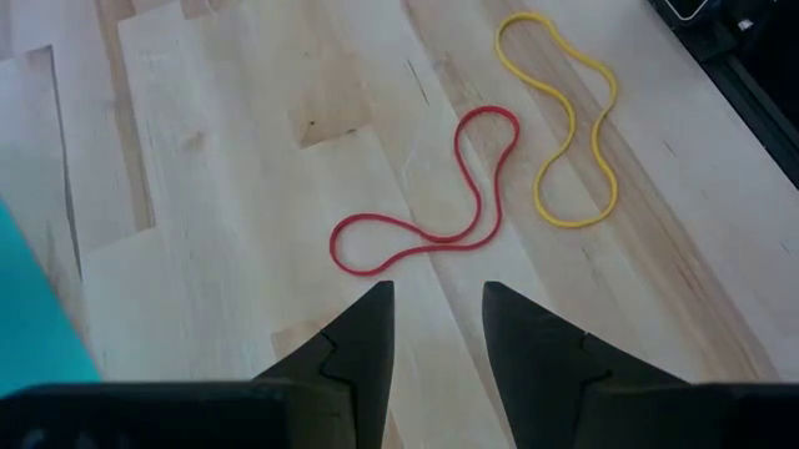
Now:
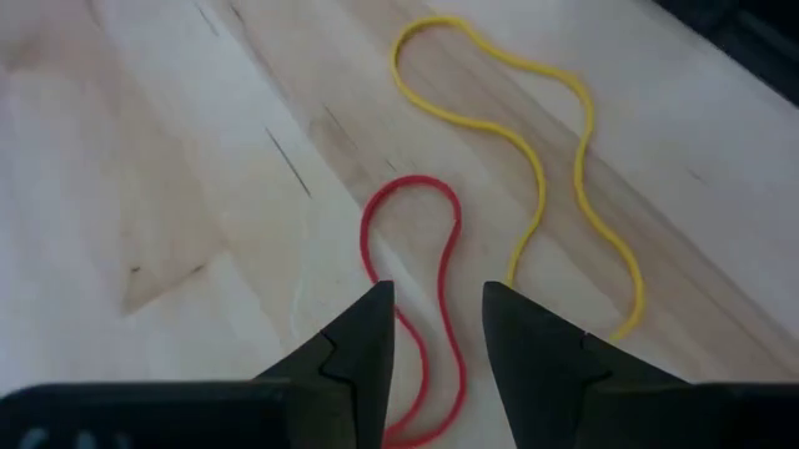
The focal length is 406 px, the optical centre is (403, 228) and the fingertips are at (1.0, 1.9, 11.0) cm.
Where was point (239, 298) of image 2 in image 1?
[374, 153]
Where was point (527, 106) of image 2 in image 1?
[575, 82]
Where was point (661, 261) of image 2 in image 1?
[630, 186]
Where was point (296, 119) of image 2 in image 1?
[428, 58]
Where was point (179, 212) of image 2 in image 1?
[344, 95]
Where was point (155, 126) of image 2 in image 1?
[336, 41]
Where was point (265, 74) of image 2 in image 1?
[413, 26]
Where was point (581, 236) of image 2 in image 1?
[587, 163]
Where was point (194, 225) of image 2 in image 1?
[352, 105]
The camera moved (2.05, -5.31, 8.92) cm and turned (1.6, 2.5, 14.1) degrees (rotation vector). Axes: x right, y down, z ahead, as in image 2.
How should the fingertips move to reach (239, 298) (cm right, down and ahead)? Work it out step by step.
Same point in image 1: (374, 153)
Lens distortion: small
Corrected for the turn = (374, 153) rotated by (-1.6, -2.5, -14.1) degrees = (340, 176)
Shift in y = 176 - 298 = -122 px
Pixels from centre = 176 - 228 = -52 px
Depth = (focal length · move down - pixels from centre · move ahead) / shift = (406 · (-5.31) - (-52) · 8.92) / (-122) = (-2155.86 - (-463.84)) / (-122) = -1692.02 / (-122) = 13.9 cm
Right of the camera = (x - centre x) · depth / focal length = (239 - 403) · 13.9 / 406 = -5.6 cm
Down from the camera = (y - centre y) · depth / focal length = (298 - 228) · 13.9 / 406 = 2.4 cm
From the fingertips = (right, down, depth) - fingertips = (-5.6, 2.4, 13.9) - (1.0, 1.9, 11.0) = (-6.6, 0.5, 2.9) cm
Between the fingers? no
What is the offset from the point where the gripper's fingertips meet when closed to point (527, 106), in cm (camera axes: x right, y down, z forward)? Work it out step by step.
Same point in image 1: (575, 82)
Lens distortion: small
Corrected for the turn = (575, 82) rotated by (-1.6, -2.5, -14.1) degrees = (515, 62)
Shift in y = 62 - 106 = -44 px
Pixels from centre = 62 - 228 = -166 px
Depth = (focal length · move down - pixels from centre · move ahead) / shift = (406 · (-5.31) - (-166) · 8.92) / (-44) = (-2155.86 - (-1480.72)) / (-44) = -675.14 / (-44) = 15.3 cm
Right of the camera = (x - centre x) · depth / focal length = (527 - 403) · 15.3 / 406 = 4.7 cm
Down from the camera = (y - centre y) · depth / focal length = (106 - 228) · 15.3 / 406 = -4.6 cm
From the fingertips = (right, down, depth) - fingertips = (4.7, -4.6, 15.3) - (1.0, 1.9, 11.0) = (3.7, -6.5, 4.3) cm
Between the fingers? no
